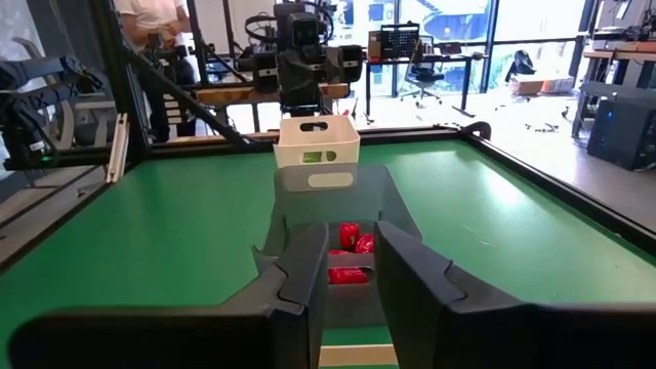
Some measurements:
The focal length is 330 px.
Q1. Between the spot at 505,57 and the spot at 83,248, what's closest to the camera?
A1. the spot at 83,248

Q2. Guess how far the spot at 291,291 is from the lens.
A2. around 0.06 m

Q3. dist the spot at 55,256 to the spot at 575,24?
A3. around 4.72 m

Q4. i need the depth for the spot at 525,19
A4. around 3.57 m

Q5. Let me know the depth of the spot at 55,256.
A5. around 0.40 m

